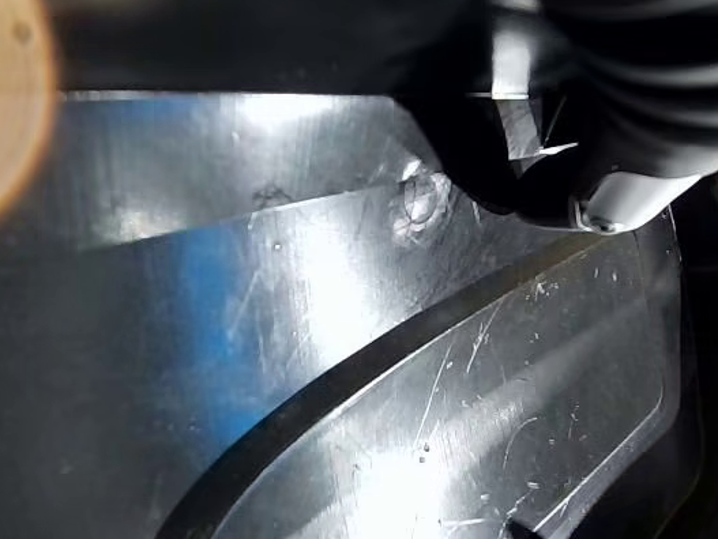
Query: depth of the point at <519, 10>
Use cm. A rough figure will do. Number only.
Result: 6
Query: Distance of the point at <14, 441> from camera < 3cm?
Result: Nope.
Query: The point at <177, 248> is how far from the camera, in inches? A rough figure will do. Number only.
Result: 3
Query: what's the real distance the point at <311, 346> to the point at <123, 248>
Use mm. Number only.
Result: 34
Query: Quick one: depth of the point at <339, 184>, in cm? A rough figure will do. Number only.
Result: 8
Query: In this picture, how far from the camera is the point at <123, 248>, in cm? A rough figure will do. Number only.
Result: 6
